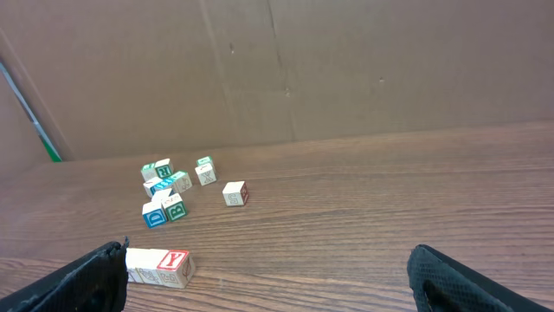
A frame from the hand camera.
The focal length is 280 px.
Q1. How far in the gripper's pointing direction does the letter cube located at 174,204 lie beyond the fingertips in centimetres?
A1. 31.1 centimeters.

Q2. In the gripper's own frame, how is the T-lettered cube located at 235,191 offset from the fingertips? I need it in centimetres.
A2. Left 6.5 centimeters / down 17.0 centimeters / forward 31.7 centimeters.

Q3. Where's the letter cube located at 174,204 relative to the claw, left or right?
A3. Left.

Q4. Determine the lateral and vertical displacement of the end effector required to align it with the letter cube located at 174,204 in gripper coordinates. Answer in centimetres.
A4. Left 16.7 centimeters / down 19.4 centimeters.

